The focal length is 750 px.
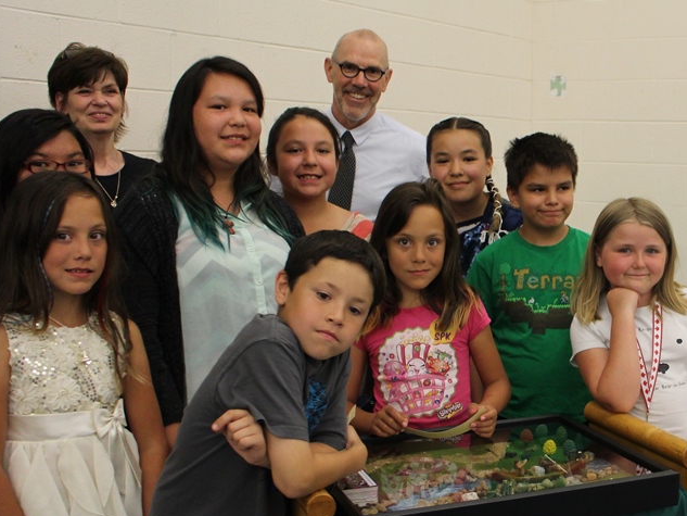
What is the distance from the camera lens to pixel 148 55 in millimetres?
3038

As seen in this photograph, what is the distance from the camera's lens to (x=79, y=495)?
1619 millimetres

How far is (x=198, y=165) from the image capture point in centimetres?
192

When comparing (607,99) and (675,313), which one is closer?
(675,313)

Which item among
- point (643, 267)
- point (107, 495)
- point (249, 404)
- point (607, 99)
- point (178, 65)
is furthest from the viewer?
point (607, 99)

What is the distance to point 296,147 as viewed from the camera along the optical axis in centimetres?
225

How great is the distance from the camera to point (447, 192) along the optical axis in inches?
100

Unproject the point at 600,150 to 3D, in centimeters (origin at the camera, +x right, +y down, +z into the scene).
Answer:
(154, -64, 444)

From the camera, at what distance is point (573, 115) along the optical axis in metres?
4.50

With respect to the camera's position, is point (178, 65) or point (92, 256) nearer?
point (92, 256)

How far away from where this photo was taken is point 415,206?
2116mm

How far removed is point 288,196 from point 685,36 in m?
2.95

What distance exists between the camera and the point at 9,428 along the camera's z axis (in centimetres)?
161

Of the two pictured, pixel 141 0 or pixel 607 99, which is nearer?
pixel 141 0

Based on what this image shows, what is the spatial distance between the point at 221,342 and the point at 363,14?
2407mm

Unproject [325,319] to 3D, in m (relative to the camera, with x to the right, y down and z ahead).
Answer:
(-0.03, 0.12, 1.41)

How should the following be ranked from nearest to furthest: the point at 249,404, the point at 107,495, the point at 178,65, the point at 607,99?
the point at 249,404
the point at 107,495
the point at 178,65
the point at 607,99

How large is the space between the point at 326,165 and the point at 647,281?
98 centimetres

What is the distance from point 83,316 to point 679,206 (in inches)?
141

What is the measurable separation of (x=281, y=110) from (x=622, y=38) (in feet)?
7.11

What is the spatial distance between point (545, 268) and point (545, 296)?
85 mm

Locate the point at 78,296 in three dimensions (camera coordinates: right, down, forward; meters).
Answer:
(-0.62, 0.09, 1.76)

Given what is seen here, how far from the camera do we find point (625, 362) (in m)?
1.98
